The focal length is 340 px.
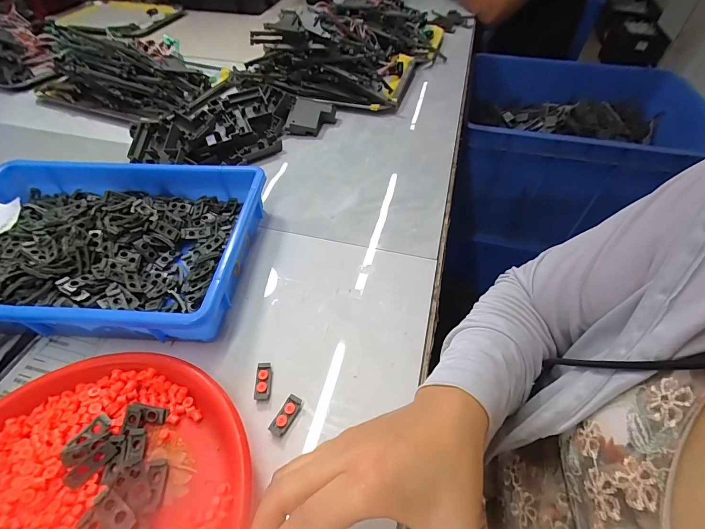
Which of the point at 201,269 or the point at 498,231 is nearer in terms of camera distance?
the point at 201,269

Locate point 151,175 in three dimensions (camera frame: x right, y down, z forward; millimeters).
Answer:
(-280, -124, 476)

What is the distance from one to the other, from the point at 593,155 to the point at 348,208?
64.6 centimetres

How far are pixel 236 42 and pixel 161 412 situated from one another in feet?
4.112

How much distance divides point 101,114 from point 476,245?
39.26 inches

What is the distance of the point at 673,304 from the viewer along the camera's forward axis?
186 millimetres

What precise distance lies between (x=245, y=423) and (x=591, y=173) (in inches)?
36.04

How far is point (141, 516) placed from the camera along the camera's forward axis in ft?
0.838

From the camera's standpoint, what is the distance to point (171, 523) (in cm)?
25.4

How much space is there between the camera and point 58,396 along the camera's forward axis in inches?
12.12

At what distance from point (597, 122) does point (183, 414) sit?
1.316m

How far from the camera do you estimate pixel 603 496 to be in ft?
0.637

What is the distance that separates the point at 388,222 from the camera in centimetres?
47.5

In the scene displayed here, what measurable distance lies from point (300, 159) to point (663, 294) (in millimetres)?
511

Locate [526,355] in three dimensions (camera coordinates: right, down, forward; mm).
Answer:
(144, 75, 282)

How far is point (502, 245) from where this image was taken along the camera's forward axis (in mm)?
1039

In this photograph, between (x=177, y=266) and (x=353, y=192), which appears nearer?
(x=177, y=266)

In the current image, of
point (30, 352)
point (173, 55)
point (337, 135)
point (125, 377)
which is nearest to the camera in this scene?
point (125, 377)

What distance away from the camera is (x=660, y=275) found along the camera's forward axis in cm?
19.6

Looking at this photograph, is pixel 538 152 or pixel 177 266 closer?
pixel 177 266

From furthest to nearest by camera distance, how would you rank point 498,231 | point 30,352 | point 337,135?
point 498,231, point 337,135, point 30,352

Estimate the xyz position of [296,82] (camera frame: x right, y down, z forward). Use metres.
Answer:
(-0.119, -0.383, 0.717)

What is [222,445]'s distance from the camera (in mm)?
292
